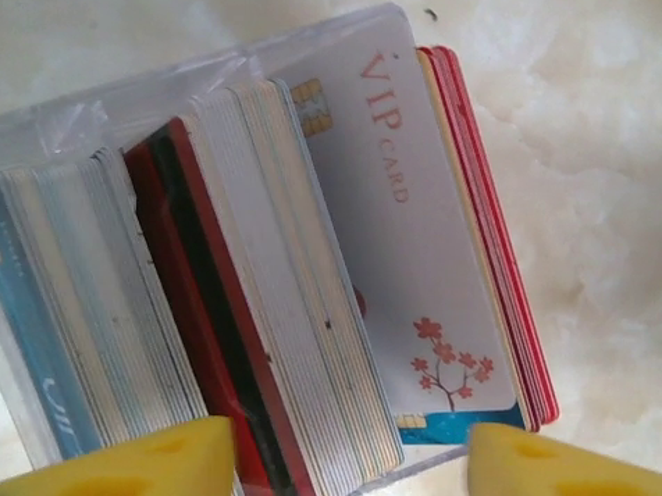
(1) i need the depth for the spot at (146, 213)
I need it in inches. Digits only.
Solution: 4.4
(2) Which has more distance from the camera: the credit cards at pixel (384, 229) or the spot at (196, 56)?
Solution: spot at (196, 56)
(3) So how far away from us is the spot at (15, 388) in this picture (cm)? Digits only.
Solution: 15.5
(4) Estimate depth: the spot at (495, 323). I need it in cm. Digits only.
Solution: 11.2
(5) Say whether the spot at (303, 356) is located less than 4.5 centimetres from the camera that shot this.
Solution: No.
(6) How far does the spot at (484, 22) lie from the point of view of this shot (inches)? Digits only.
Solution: 7.7
